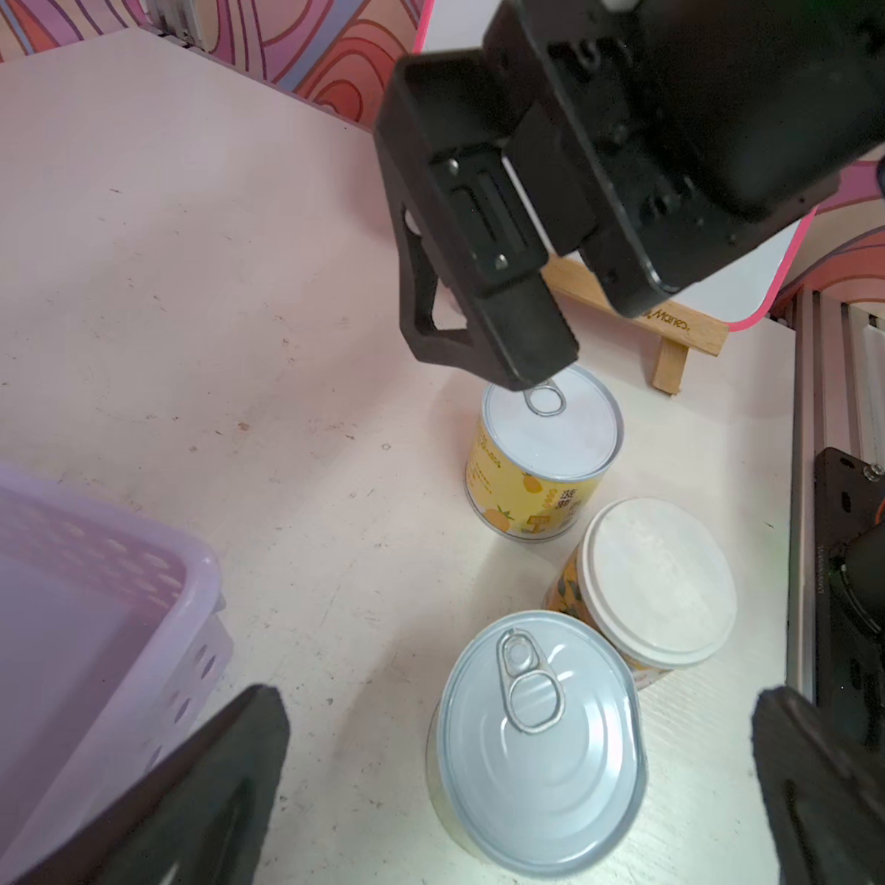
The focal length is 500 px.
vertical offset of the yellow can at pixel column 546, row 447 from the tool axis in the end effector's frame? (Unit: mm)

Down: 24 millimetres

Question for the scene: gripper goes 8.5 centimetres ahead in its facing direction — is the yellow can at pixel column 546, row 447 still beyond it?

Yes

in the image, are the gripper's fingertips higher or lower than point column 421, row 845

Higher

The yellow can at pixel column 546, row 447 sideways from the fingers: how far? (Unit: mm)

Right: 14 millimetres

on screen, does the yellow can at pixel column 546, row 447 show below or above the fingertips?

Above

